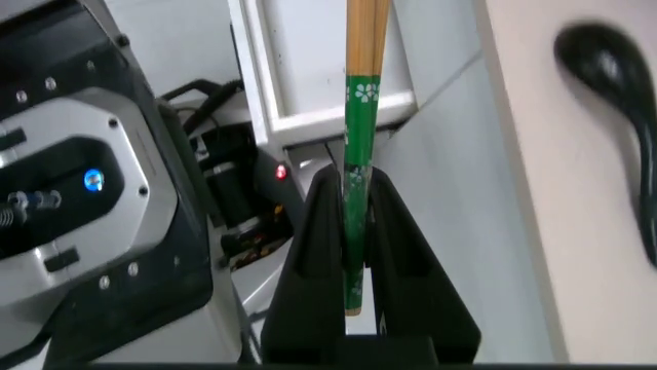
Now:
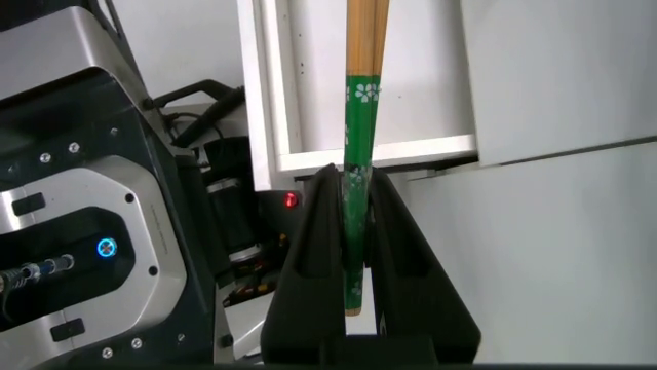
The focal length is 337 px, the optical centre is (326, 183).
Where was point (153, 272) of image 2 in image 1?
[143, 192]
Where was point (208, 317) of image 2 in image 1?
[202, 236]
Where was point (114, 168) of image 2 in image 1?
[94, 97]
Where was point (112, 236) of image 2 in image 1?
[98, 168]
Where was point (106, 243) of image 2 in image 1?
[92, 175]
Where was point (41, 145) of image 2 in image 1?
[16, 83]
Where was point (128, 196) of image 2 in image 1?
[112, 122]
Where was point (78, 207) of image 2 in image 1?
[60, 136]
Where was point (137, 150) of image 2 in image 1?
[115, 80]
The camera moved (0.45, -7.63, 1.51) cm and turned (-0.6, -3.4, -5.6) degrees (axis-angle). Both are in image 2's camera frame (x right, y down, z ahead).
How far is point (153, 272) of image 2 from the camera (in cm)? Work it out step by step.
In image 1: (143, 192)
Lens distortion: small
With the camera's turn undone = (143, 192) rotated by (0.6, 3.4, 5.6) degrees = (168, 172)
Shift in y = 172 − 272 = -100 px
Pixels from centre = 172 − 183 = -11 px
Depth = (focal length × move down − pixels from centre × move ahead) / shift = (337 × (-7.63) − (-11) × 1.51) / (-100) = (-2571.31 − (-16.61)) / (-100) = -2554.7 / (-100) = 25.5 cm
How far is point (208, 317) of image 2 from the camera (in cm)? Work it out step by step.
In image 1: (202, 236)
Lens distortion: small
With the camera's turn undone = (202, 236) rotated by (0.6, 3.4, 5.6) degrees = (220, 220)
Shift in y = 220 − 317 = -97 px
Pixels from centre = 220 − 183 = 37 px
Depth = (focal length × move down − pixels from centre × move ahead) / shift = (337 × (-7.63) − 37 × 1.51) / (-97) = (-2571.31 − 55.87) / (-97) = -2627.18 / (-97) = 27.1 cm
